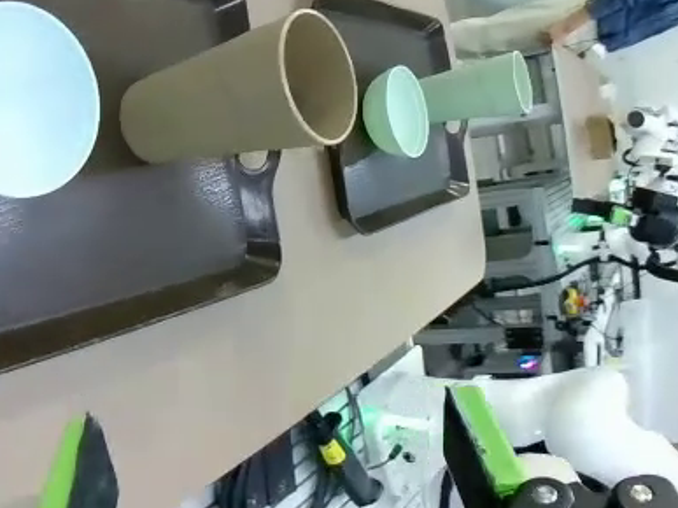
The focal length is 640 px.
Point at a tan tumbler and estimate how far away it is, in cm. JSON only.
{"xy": [232, 90], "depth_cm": 38.1}
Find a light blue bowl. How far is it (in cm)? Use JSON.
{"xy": [13, 98], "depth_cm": 35.1}
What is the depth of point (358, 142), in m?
0.758
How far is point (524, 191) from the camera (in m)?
2.338
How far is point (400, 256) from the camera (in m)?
0.832
